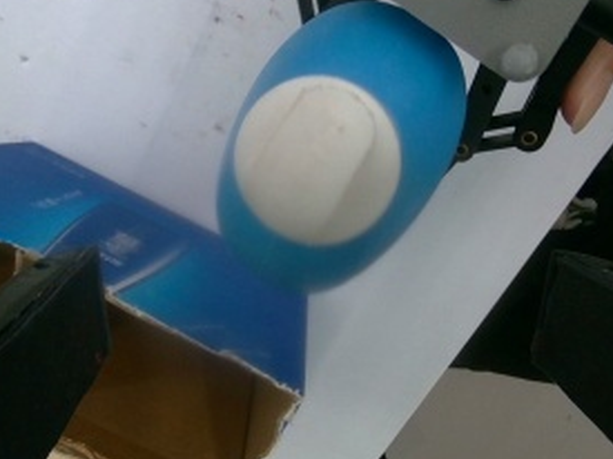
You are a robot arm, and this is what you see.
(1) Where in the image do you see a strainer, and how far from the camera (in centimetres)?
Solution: I'd need a view that shows the strainer, and this one doesn't.
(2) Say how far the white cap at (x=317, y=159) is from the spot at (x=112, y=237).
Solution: 22.6 cm
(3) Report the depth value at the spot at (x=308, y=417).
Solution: 42.7 cm
